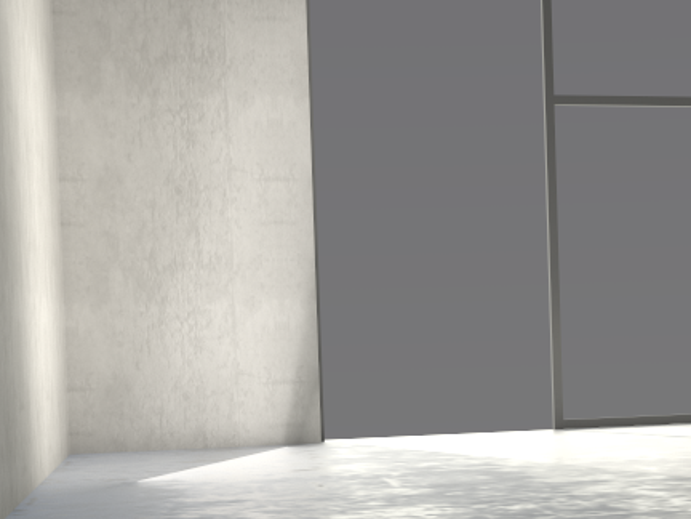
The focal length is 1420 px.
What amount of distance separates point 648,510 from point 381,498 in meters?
0.93

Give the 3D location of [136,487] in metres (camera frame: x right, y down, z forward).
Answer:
(-0.74, 0.81, 5.13)

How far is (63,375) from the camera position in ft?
22.2

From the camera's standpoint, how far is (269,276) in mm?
7119

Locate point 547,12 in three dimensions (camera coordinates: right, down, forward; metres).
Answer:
(1.07, -1.30, 7.54)

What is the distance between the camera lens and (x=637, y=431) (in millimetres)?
7041

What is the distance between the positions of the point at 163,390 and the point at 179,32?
1728mm

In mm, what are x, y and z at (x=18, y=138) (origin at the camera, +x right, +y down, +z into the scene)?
(-1138, -415, 5245)

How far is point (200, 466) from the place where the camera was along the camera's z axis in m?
5.93

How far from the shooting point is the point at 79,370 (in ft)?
22.9

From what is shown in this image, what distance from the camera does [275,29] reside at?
7.20 metres

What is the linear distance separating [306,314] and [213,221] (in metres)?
0.63

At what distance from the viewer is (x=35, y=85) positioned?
19.8ft

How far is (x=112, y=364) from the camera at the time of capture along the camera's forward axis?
23.0 ft

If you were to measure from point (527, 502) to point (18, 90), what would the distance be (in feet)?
7.99

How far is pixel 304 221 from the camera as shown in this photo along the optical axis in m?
7.16

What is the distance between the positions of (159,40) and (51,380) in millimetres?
1863
